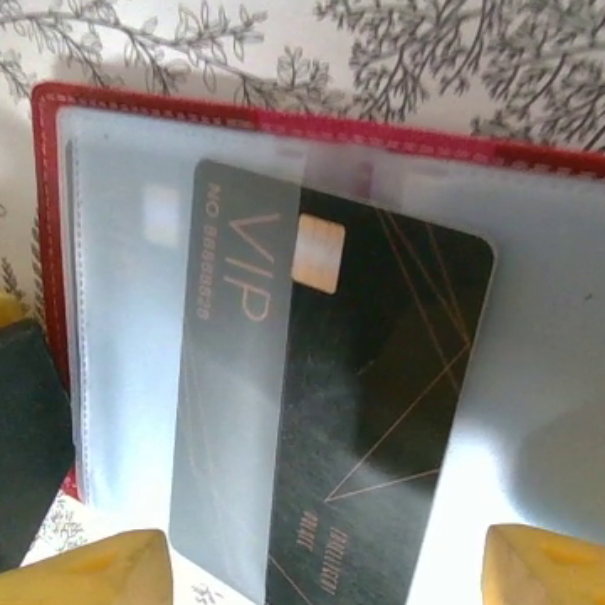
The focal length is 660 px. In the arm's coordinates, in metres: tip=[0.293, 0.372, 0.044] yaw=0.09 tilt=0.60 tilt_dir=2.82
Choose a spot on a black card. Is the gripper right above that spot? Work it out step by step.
Black card: at (365, 409)
Going straight down, the gripper lands at: (393, 494)
Gap right in the picture ≈ -0.006 m
Gap up in the picture ≈ 0.015 m
Picture right, in the arm's axes = (cos(yaw), sin(yaw)) = (cos(0.09), sin(0.09)) = (0.996, 0.090)
Picture up, in the arm's axes = (-sin(yaw), cos(yaw)) = (-0.090, 0.996)
Move = gap right · picture right + gap up · picture up = -0.006 · (0.996, 0.090) + 0.015 · (-0.090, 0.996) = (-0.007, 0.014) m
Goal = tip + move = (0.293, 0.372) + (-0.007, 0.014) = (0.286, 0.386) m
Length of the move = √((-0.007)² + 0.014²) = 0.016 m
Lined up (within 0.02 m)? 0.016 < 0.02, so yes
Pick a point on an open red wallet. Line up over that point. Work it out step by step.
Open red wallet: at (533, 157)
Going straight down, the gripper lands at: (393, 494)
Gap right in the picture ≈ 0.019 m
Gap up in the picture ≈ 0.055 m
Picture right, in the arm's axes = (cos(yaw), sin(yaw)) = (cos(0.09), sin(0.09)) = (0.996, 0.090)
Picture up, in the arm's axes = (-sin(yaw), cos(yaw)) = (-0.090, 0.996)
Move = gap right · picture right + gap up · picture up = 0.019 · (0.996, 0.090) + 0.055 · (-0.090, 0.996) = (0.014, 0.056) m
Goal = tip + move = (0.293, 0.372) + (0.014, 0.056) = (0.307, 0.428) m
Length of the move = √(0.014² + 0.056²) = 0.058 m
Lined up before the move (within 0.02 m)? 0.058 ≥ 0.02, so no
